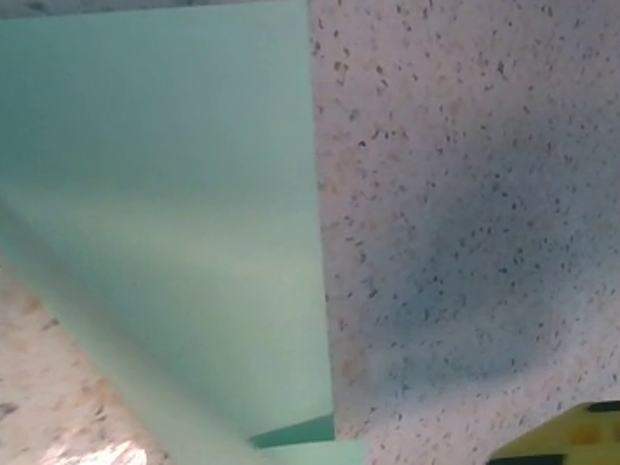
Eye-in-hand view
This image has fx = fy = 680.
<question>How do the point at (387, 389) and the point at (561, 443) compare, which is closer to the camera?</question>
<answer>The point at (561, 443).</answer>
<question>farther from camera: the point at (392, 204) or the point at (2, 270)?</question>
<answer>The point at (392, 204).</answer>
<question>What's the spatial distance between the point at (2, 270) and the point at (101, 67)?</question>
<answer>~4.4 centimetres.</answer>
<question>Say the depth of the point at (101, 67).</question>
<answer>~13.8 centimetres.</answer>
